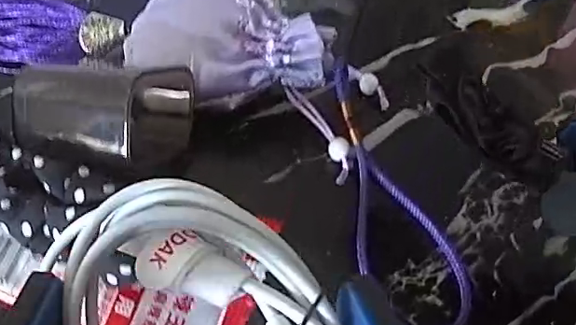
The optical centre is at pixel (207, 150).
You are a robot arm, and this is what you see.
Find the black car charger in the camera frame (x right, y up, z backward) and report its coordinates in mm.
[-27, 4, -165]
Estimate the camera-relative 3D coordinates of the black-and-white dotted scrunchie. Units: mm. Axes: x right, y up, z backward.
[-59, -11, -166]
